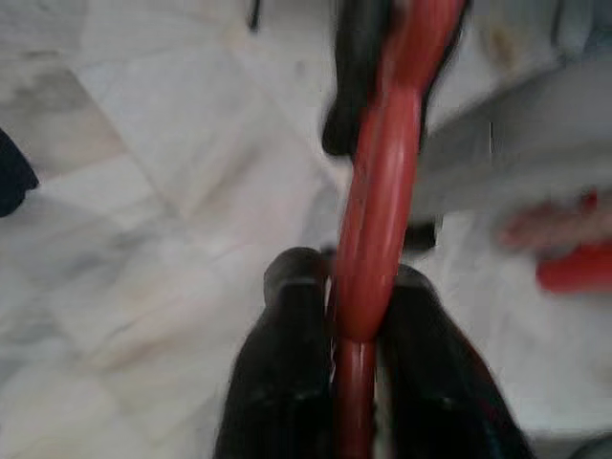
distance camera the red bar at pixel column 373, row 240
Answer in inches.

It's roughly 2.7 in from the lens.

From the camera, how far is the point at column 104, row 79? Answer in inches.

34.4 in or so.

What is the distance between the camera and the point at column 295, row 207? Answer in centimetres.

I'd say 84.8 cm.

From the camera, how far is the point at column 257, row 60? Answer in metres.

That's 0.931 m.

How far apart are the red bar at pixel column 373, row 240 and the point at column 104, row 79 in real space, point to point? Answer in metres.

approx 0.995 m

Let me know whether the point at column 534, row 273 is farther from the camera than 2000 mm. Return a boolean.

false

